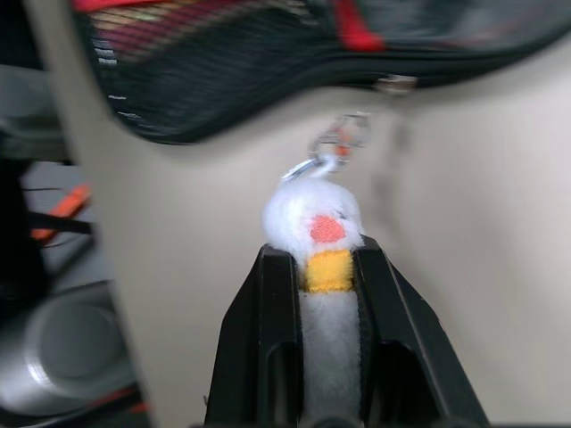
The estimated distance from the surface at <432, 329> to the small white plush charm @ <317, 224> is 32mm.
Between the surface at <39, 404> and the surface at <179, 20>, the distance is 314mm.
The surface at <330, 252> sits 78mm from the camera.
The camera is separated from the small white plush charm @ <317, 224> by 81mm.
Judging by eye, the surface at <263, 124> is 178mm from the camera.
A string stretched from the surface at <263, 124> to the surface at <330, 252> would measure 115mm.
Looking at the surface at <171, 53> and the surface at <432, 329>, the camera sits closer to the surface at <432, 329>.
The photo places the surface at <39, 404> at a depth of 287mm.
